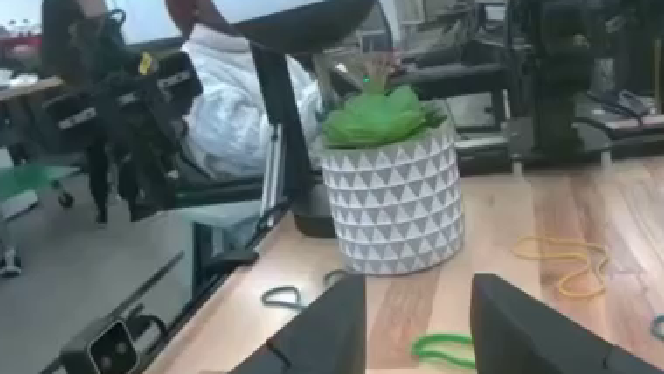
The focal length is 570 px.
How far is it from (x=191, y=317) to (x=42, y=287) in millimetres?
3239

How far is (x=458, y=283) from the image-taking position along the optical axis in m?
0.49

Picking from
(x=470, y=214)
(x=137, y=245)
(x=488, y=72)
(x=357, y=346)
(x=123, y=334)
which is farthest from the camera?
(x=137, y=245)

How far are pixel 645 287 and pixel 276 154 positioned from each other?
50.1cm

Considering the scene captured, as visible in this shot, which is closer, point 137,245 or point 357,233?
point 357,233

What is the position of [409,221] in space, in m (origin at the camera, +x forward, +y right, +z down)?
(0.513, 0.071, 0.031)

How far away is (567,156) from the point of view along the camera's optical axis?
2.292 feet

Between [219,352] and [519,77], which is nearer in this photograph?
[219,352]

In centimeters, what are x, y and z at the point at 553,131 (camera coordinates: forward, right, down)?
(70.4, 28.0, -6.9)

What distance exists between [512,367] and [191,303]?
1.733ft

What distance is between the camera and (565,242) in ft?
1.71

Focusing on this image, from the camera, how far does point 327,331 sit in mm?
78

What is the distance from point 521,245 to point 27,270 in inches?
149.42

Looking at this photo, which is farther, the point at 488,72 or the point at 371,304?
the point at 488,72

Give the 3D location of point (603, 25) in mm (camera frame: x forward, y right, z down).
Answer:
(496, 244, -145)

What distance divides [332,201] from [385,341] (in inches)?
6.41

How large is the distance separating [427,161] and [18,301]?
3355mm

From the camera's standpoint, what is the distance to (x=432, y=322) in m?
0.45

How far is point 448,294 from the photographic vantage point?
483mm

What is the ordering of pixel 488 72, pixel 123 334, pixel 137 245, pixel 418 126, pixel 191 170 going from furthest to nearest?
pixel 137 245 → pixel 488 72 → pixel 191 170 → pixel 418 126 → pixel 123 334

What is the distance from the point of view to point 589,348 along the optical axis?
0.07m

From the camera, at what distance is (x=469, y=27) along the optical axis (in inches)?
34.83

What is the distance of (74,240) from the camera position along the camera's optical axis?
13.303ft
